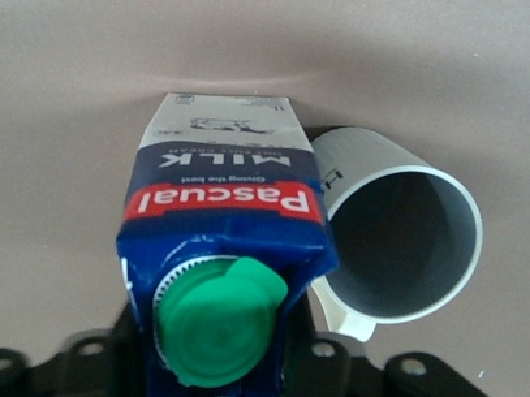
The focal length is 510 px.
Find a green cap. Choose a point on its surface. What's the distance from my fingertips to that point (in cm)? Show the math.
Where the fingertips would meet: pixel (218, 329), depth ≈ 16.4 cm
Green cap: pixel (215, 314), depth ≈ 12.1 cm
Ahead = object depth − fingertip depth = 12.1 − 16.4 = -4.3 cm
Right of the fingertips ≈ 0.2 cm
Down from the fingertips ≈ -2.0 cm
Total distance = √(ahead² + right² + down²) = √((-4.3)² + 0.2² + (-2.0)²) = 4.7 cm
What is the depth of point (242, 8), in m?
0.298
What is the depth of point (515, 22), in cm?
31.3
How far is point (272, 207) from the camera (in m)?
0.137
